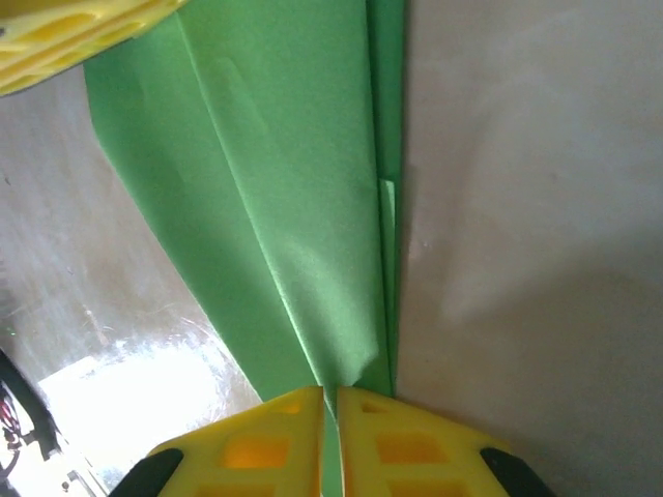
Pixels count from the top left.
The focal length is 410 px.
camera distance: pixel column 555, row 61 less than pixel column 69, row 459?
(A) No
(B) Yes

(B) Yes

Out of pixel column 108, row 226 and pixel column 510, row 83, which is closer in?
(A) pixel column 510, row 83
(B) pixel column 108, row 226

(A) pixel column 510, row 83

Pixel column 53, row 358 and pixel column 527, row 455: which of them is farther from the lens?
(A) pixel column 527, row 455
(B) pixel column 53, row 358

(B) pixel column 53, row 358

Let me know the depth of pixel column 143, row 218.
(A) 42.7 cm
(B) 23.0 cm
(C) 12.3 cm

(C) 12.3 cm

